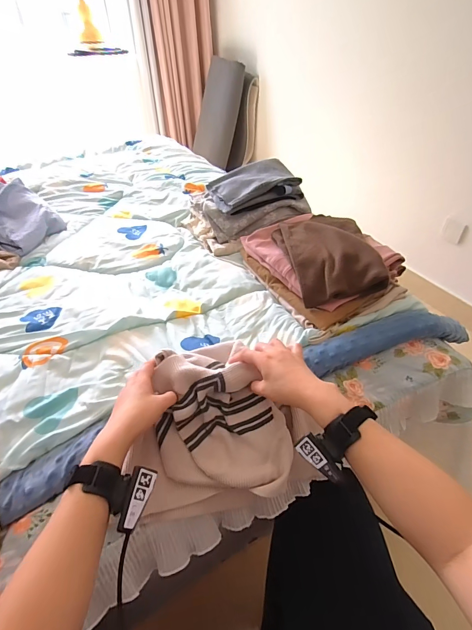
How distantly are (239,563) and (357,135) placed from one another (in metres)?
1.928

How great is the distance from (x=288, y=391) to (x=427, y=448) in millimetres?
423

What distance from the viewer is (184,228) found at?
1.028 metres

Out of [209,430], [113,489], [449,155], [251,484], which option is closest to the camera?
[113,489]

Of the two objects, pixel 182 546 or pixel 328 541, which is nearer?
pixel 182 546

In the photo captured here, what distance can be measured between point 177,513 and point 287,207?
753 mm

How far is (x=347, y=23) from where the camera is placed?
1.553 m

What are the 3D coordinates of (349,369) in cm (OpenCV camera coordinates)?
(20.7, 10.0, 60.9)

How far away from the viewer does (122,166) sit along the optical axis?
4.511 ft

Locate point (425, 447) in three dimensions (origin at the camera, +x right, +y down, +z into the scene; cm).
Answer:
(38.9, 27.2, 68.3)

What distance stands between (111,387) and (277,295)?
38.8 centimetres

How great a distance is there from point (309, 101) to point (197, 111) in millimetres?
981

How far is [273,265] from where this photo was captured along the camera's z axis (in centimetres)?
73.3

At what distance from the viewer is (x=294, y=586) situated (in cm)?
51.3

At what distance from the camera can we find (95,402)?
0.533 metres

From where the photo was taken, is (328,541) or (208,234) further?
(208,234)

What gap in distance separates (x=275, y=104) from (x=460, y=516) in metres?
2.356

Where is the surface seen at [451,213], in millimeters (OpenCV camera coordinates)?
(875, -411, 1353)

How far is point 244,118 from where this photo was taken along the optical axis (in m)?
2.258

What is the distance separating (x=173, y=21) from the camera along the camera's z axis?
2148 mm

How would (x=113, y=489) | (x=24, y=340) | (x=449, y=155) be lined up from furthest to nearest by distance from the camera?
1. (x=449, y=155)
2. (x=24, y=340)
3. (x=113, y=489)

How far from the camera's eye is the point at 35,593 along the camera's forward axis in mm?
283
